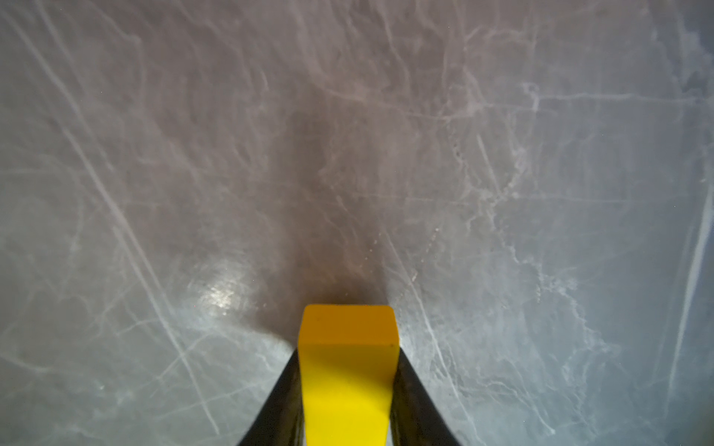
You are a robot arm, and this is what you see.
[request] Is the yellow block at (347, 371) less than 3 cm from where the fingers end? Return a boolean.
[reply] true
